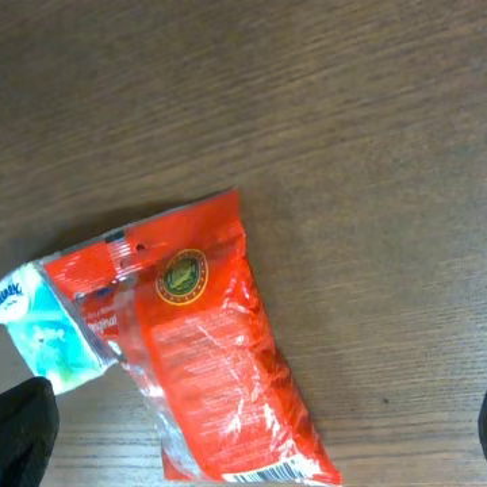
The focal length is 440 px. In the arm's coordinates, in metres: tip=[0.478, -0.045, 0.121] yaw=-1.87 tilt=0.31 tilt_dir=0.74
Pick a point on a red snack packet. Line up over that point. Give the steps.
Red snack packet: at (206, 364)
Spot straight below the gripper: (338, 246)
Error right in the image: about -0.056 m
Error up in the image: about -0.054 m
Image right, in the arm's axes = (cos(yaw), sin(yaw)) = (cos(-1.87), sin(-1.87)) = (-0.295, -0.956)
Image up, in the arm's axes = (-sin(yaw), cos(yaw)) = (0.956, -0.295)
Move = error right * image right + error up * image up = -0.056 * (-0.295, -0.956) + (-0.054) * (0.956, -0.295) = (-0.035, 0.069) m
Goal = tip + move = (0.478, -0.045) + (-0.035, 0.069) = (0.443, 0.024) m
Length of the move = sqrt((-0.035)^2 + 0.069^2) = 0.077 m
Lined up before moving (within 0.02 m)? 0.077 >= 0.02, so no
